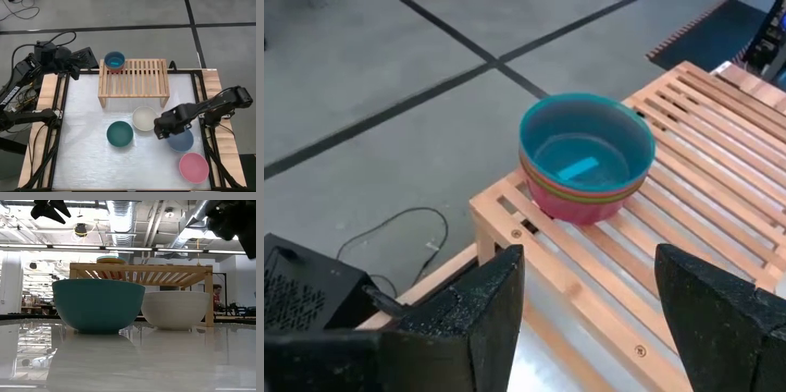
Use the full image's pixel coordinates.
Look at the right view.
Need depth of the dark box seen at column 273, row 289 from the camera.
74.7cm.
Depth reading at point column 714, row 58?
244.3cm.
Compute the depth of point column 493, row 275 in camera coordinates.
8.3cm.
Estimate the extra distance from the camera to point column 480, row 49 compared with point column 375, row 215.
78.6cm.
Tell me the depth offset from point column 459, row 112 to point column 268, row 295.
-118.7cm.
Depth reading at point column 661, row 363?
25.8cm.
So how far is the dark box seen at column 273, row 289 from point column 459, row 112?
134.5cm.
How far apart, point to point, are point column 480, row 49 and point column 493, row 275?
243.6cm.
